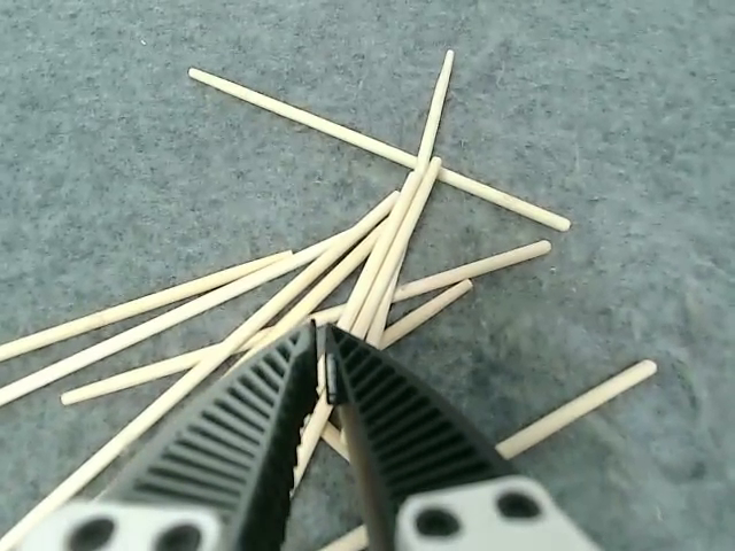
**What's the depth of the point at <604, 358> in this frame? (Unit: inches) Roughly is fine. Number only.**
7

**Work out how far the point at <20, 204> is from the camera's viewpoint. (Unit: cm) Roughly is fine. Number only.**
19

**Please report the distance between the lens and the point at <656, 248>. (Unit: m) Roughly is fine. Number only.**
0.19

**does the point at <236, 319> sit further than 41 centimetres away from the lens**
No.

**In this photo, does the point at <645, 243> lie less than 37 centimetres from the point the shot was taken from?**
Yes.

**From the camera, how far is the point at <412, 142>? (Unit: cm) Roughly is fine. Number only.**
21

